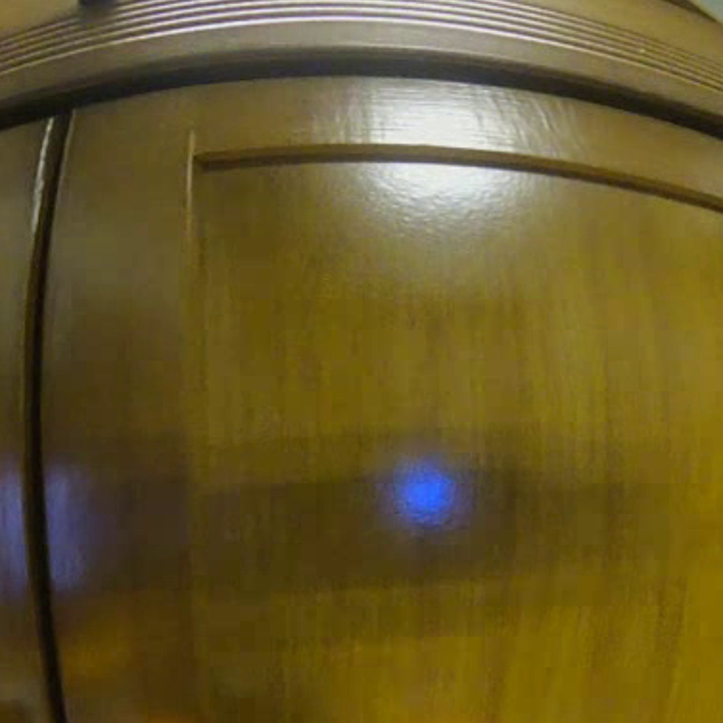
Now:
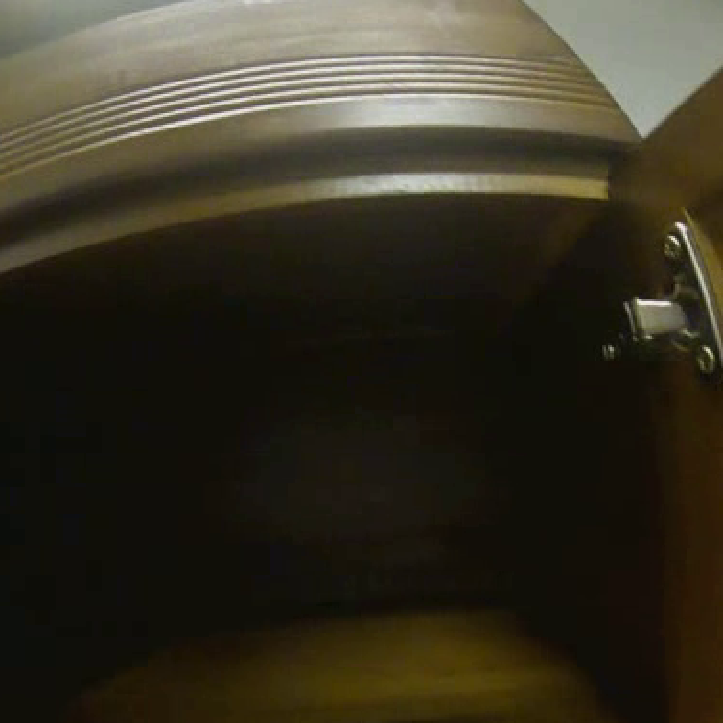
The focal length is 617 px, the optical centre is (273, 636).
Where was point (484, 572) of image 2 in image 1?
hidden
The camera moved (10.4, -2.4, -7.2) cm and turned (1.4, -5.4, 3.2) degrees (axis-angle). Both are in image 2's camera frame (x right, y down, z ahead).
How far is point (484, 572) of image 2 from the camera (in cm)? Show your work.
In image 1: hidden, so can't triangulate
Depth by eye ≈ 49.4 cm
